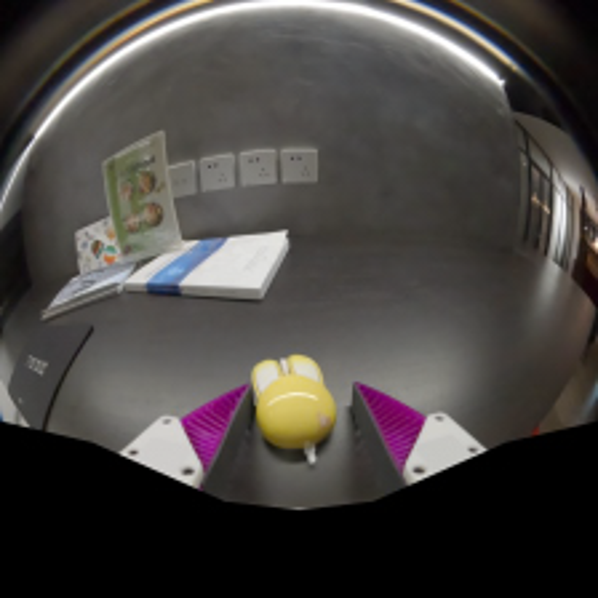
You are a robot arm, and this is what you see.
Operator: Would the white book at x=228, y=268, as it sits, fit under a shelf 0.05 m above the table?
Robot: Yes
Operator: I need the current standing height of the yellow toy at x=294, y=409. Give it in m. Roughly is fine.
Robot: 0.05 m
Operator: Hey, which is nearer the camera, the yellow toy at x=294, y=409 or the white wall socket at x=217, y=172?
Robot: The yellow toy
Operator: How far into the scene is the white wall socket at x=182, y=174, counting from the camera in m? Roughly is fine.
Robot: 0.48 m
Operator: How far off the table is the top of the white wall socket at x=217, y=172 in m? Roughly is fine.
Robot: 0.23 m
